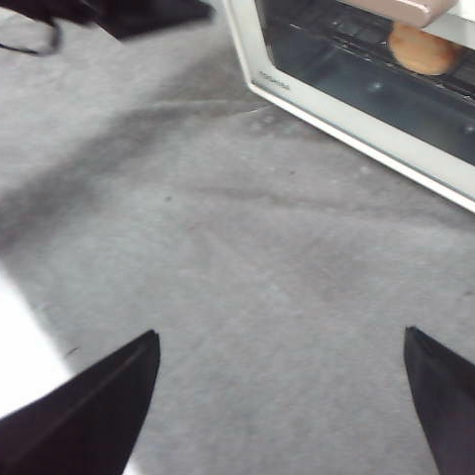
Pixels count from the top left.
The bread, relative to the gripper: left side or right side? Right
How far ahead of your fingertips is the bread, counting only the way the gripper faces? 25.1 centimetres
